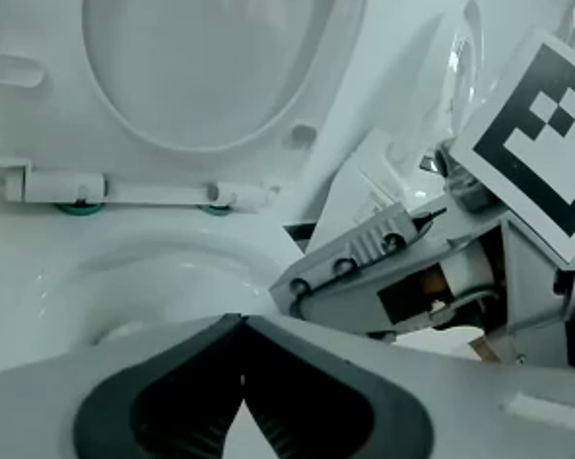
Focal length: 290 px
1. Which of the two, the surface at (236, 70) or the surface at (86, 183), is further from the camera? Reply in plain English.
When the surface at (236, 70) and the surface at (86, 183) are compared by camera distance, the farther is the surface at (236, 70).
2. What distance is there between the surface at (49, 247) and the surface at (169, 82)? Reply in plain English.
In the real scene, the surface at (49, 247) and the surface at (169, 82) are separated by 18.5 cm, point to point.
3. How much distance separates the camera from the surface at (506, 232)? Reply in plain English.
The surface at (506, 232) appears at a camera distance of 10.3 cm.
4. What is the direct line distance between the surface at (368, 197) and the surface at (86, 183)? Reply in plain English.
The distance of the surface at (368, 197) from the surface at (86, 183) is about 72.0 cm.
